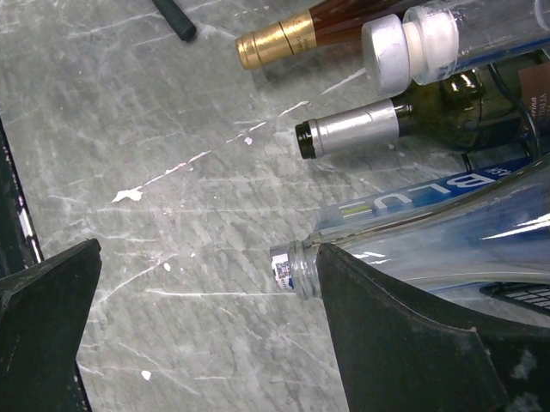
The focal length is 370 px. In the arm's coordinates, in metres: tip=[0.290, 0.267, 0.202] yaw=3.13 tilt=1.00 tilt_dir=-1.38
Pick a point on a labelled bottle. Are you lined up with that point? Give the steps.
Labelled bottle: pixel (458, 34)
Going straight down, the gripper lands at: (279, 246)
Gap right in the image: about 0.099 m
Gap up in the image: about 0.085 m
Image right, in the arm's axes = (cos(yaw), sin(yaw)) = (cos(3.13), sin(3.13)) = (-1.000, 0.012)
Image up, in the arm's axes = (-sin(yaw), cos(yaw)) = (-0.012, -1.000)
Move = gap right * image right + gap up * image up = 0.099 * (-1.000, 0.012) + 0.085 * (-0.012, -1.000) = (-0.100, -0.084) m
Target = tip + move = (0.290, 0.267) + (-0.100, -0.084) = (0.190, 0.183) m
Length of the move = sqrt((-0.100)^2 + (-0.084)^2) = 0.131 m
Lined up (within 0.02 m)? 0.131 >= 0.02, so no
